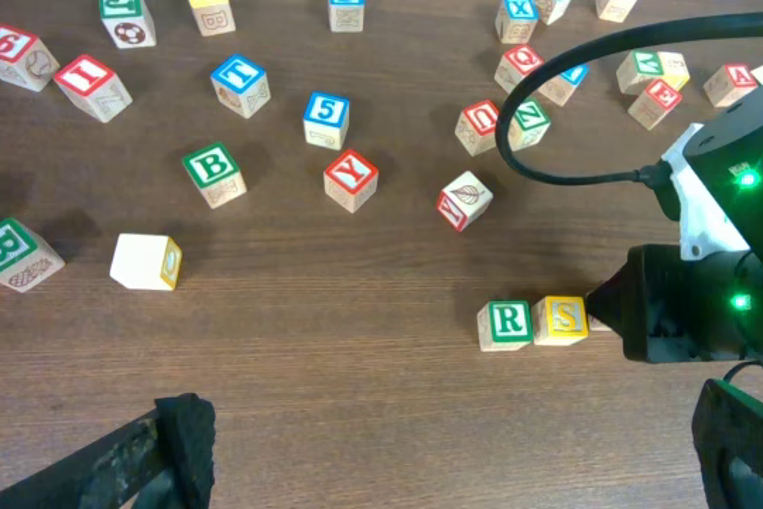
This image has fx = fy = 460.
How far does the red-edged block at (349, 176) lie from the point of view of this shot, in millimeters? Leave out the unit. 345
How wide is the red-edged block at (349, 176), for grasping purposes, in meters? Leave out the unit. 0.037
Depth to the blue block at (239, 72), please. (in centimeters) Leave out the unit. 36.1
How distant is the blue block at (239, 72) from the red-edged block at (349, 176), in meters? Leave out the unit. 0.125
